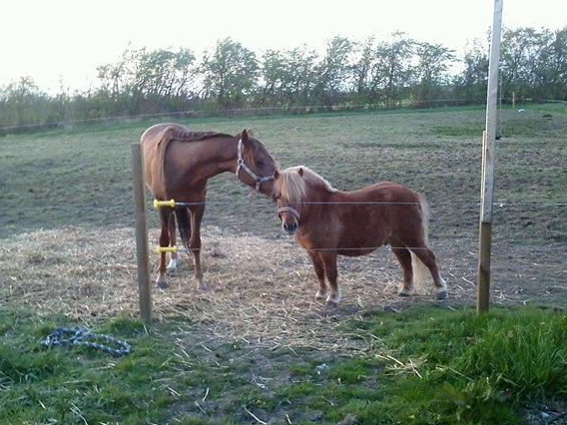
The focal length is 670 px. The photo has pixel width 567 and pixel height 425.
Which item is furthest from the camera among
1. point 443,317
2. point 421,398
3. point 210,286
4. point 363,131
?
point 363,131

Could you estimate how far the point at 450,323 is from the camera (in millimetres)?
4760

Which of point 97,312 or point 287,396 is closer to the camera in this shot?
point 287,396

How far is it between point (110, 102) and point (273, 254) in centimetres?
1092

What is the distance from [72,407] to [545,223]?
624 cm

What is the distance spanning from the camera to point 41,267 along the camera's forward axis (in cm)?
702

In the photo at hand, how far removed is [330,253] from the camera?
18.7ft

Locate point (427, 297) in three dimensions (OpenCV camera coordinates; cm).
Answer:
(127, 75, 586)

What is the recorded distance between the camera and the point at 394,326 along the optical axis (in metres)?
5.07

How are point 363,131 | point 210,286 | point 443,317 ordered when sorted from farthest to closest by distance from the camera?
point 363,131 > point 210,286 > point 443,317

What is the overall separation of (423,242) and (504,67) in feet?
16.3

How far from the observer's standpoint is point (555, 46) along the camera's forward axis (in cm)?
1008

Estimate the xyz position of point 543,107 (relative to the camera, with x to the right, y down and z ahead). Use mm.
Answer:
(4485, -1817, 11448)

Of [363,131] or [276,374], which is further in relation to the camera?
[363,131]

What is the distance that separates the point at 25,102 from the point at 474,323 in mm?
17434

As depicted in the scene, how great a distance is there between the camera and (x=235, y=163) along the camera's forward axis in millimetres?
6397

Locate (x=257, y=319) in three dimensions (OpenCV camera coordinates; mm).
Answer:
(-215, 872, 5423)

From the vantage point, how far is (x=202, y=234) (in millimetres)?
8539

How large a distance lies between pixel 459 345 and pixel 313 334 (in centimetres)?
115

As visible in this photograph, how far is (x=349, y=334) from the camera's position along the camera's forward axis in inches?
197

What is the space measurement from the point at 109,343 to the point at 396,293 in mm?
2574

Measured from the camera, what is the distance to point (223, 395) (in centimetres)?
404
